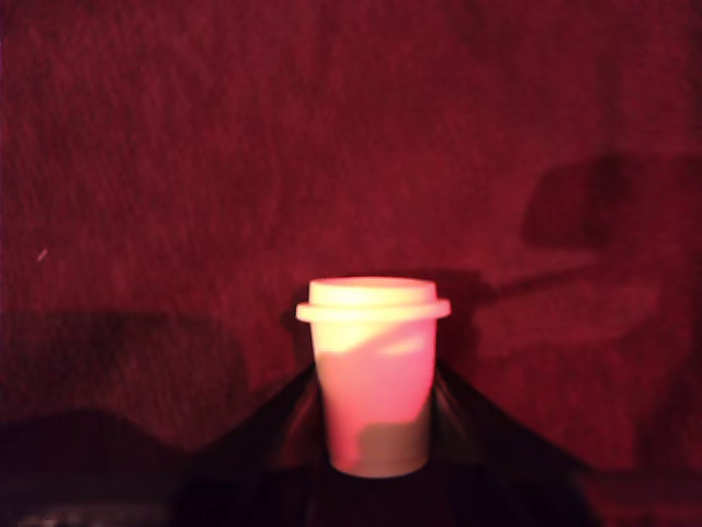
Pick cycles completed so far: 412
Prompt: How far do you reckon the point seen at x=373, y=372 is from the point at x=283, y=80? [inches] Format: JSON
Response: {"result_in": 3.5}

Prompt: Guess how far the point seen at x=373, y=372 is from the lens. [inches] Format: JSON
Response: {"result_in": 4.1}

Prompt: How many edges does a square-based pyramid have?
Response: Eight edges

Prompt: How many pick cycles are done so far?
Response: 412 pick cycles have been completed so far.

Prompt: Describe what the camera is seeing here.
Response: A pale, tapered, cup-shaped object with a rimmed lid sits at the lower middle of the frame against a dark red fabric-like background, with dark shapes along the bottom edge.

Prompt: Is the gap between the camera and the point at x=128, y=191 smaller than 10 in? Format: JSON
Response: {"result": true}

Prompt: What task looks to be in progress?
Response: Probably gripping or holding a small object

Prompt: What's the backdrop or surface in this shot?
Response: It's a dark red, fabric-like surface with shadows across it.

